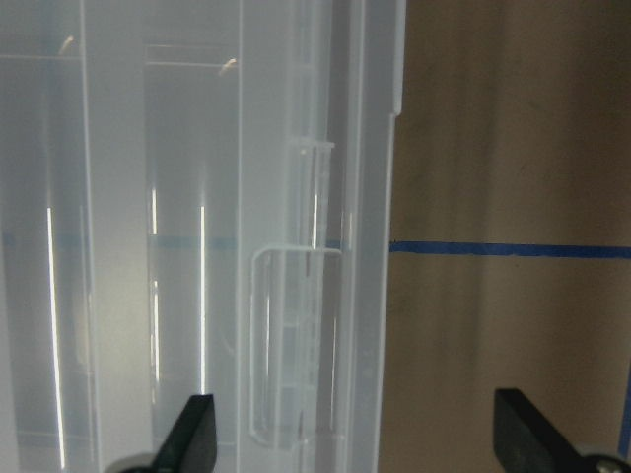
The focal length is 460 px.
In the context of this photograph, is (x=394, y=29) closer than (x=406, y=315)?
Yes

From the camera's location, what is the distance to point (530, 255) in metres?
0.372

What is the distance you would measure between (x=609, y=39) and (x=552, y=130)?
0.257ft

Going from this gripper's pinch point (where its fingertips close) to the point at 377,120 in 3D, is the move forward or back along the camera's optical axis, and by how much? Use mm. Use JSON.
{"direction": "forward", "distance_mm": 31}

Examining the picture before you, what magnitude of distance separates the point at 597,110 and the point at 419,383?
261 millimetres

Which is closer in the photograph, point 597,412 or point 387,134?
point 387,134

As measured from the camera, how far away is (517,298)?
378mm

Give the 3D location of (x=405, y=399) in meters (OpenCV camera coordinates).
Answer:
(0.075, 0.139, 0.391)

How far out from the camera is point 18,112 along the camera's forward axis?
0.342 metres

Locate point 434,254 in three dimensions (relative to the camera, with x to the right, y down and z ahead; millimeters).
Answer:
(94, 15, 371)

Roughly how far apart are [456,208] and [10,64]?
355 millimetres

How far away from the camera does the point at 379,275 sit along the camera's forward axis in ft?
0.666

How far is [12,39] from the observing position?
1.091 feet

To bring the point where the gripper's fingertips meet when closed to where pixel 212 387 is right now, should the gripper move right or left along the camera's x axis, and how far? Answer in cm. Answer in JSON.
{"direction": "left", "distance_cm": 10.0}

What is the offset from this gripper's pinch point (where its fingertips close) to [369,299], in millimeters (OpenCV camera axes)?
(11, -30, 43)

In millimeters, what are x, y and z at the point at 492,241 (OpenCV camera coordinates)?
(141, 4, 370)

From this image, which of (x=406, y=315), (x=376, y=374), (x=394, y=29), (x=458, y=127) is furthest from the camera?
(x=406, y=315)

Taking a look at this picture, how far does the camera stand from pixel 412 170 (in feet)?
1.182

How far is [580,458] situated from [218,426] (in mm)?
329

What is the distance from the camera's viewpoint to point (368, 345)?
0.677ft

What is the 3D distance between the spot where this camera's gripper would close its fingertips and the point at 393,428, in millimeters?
264

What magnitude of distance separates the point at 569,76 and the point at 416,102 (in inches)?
4.67

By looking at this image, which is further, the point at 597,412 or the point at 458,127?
the point at 597,412

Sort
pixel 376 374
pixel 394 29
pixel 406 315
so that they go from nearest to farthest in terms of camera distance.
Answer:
pixel 394 29 → pixel 376 374 → pixel 406 315

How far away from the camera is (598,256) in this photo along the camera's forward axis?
373 millimetres

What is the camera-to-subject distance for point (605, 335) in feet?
1.258

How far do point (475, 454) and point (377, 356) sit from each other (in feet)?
0.852
